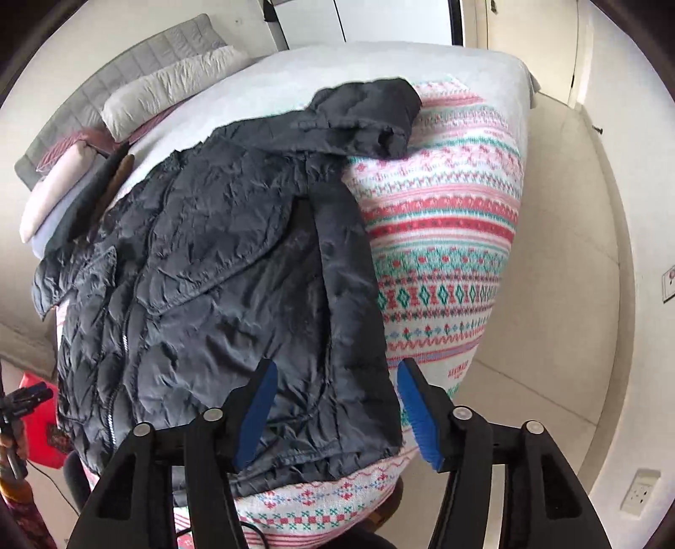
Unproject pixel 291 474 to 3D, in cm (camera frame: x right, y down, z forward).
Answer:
(-3.1, 11.6, 13.7)

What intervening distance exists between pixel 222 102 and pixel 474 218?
931mm

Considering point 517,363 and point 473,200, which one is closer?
point 473,200

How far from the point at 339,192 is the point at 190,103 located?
1293 millimetres

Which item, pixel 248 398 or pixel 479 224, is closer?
pixel 248 398

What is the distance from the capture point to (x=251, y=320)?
0.588ft

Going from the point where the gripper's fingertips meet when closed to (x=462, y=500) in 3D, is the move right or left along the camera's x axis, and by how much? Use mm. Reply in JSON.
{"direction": "right", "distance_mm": 28}

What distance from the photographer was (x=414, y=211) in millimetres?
238

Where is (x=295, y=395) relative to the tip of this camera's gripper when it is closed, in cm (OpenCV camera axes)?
(-2.8, 2.6, 2.2)

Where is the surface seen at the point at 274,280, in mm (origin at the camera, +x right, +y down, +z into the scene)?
(-49, -10, 192)

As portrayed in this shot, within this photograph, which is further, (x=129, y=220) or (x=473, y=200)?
(x=129, y=220)

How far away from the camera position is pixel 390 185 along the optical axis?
26.6cm

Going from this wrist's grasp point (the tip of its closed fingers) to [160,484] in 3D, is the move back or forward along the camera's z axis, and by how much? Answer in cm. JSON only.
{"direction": "back", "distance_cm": 8.1}

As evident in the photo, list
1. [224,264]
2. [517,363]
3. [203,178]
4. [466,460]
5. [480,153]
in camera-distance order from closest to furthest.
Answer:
[466,460] → [224,264] → [480,153] → [203,178] → [517,363]

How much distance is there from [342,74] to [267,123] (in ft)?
1.130

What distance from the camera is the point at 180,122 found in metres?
0.737

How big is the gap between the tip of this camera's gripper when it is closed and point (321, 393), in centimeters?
3.6

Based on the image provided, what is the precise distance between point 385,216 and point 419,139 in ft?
0.538

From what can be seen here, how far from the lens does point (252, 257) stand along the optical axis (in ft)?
0.672

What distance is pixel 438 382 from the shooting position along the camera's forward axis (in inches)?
7.14

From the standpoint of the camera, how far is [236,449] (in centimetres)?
6.1

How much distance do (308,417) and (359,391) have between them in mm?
37

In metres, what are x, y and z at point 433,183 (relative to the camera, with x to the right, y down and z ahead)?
(0.101, -0.120, 0.252)

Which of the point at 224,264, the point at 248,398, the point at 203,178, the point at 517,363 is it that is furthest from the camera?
the point at 517,363

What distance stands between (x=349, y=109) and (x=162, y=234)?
31.6cm

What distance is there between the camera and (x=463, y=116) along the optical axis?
0.314m

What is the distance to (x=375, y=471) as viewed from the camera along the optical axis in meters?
0.149
